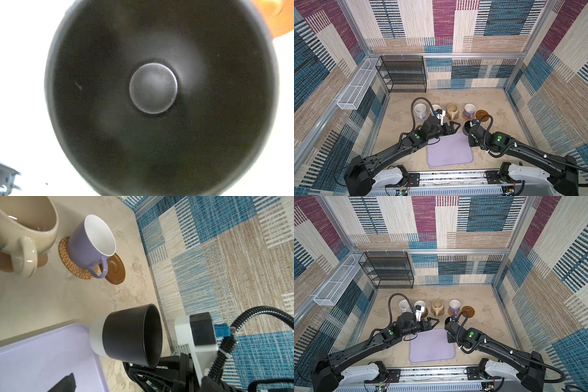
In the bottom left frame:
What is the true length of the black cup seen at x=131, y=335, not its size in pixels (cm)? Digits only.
12.4

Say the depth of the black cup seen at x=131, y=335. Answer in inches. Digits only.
6.9

